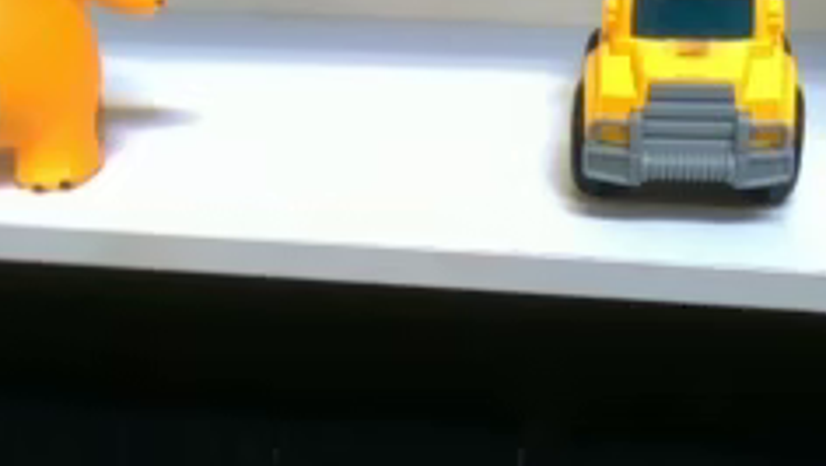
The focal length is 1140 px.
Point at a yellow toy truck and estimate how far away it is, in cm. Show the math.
Location: (691, 96)
Endpoints: (589, 41), (788, 49)
Size in pixels = √((788 - 589)² + (49 - 41)²) = 199 px
Physical size ≈ 5.2 cm
Distance = focal length · physical size / size in pixels = 1140 · 5.2 / 199 = 29.8 cm
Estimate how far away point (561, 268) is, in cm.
30.0
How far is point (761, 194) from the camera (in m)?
0.318
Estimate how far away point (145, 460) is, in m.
0.375
